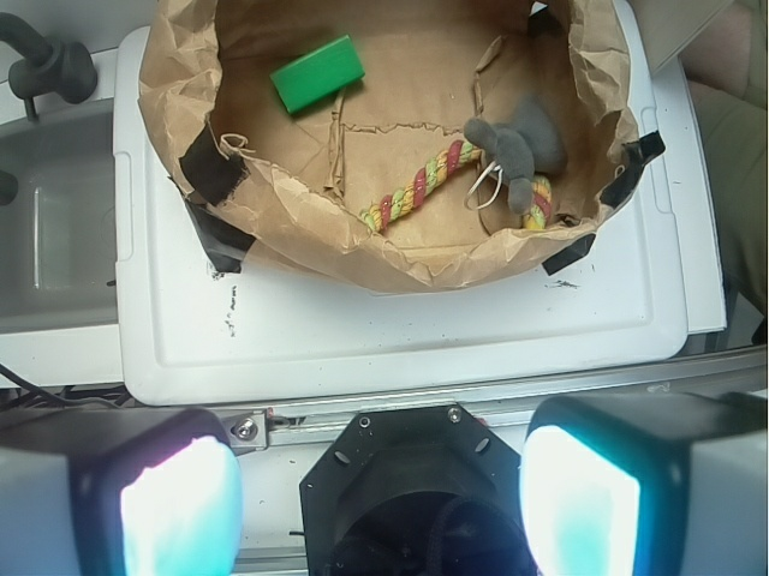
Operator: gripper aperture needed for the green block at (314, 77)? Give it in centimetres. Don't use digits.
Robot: three centimetres
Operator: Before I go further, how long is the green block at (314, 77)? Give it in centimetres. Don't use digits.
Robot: six centimetres
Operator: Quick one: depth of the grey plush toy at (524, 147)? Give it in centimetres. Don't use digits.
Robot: twenty-four centimetres
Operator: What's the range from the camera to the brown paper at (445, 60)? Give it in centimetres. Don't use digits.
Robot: twenty-eight centimetres
